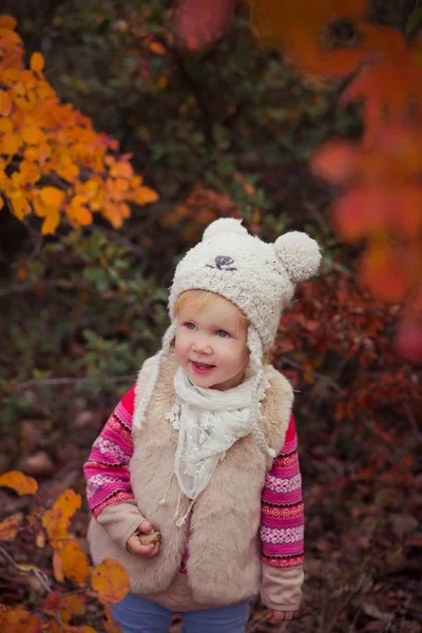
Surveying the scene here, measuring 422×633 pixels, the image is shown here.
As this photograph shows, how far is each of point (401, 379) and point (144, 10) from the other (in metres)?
2.53

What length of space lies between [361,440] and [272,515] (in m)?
1.83

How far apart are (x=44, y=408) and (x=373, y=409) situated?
5.90 feet

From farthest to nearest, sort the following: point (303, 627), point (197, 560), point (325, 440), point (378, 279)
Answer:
point (325, 440)
point (303, 627)
point (197, 560)
point (378, 279)

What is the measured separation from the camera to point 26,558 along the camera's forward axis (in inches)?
117

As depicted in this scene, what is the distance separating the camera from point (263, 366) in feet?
6.82

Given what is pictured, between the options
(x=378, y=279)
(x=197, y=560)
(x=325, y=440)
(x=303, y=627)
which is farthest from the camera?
(x=325, y=440)

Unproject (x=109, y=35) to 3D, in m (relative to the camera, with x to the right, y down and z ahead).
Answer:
(-0.61, -1.68, 4.14)

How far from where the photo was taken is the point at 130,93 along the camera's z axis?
4.27 m

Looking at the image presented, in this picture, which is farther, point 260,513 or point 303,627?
point 303,627

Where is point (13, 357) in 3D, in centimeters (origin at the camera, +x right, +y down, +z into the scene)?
(-126, 26, 442)

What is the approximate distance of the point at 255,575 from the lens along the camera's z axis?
202 cm

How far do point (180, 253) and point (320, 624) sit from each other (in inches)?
97.2

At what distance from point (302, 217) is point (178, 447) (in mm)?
2741

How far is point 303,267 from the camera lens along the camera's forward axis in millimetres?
2010

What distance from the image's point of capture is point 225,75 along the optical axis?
418 centimetres

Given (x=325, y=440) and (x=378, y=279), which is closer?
(x=378, y=279)

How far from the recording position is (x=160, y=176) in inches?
179

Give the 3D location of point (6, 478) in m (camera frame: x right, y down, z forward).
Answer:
(-0.61, 0.49, 2.09)

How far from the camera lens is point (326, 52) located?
134 cm

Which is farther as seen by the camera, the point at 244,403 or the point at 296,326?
the point at 296,326

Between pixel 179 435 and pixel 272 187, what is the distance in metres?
2.91

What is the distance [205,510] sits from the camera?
1921 mm
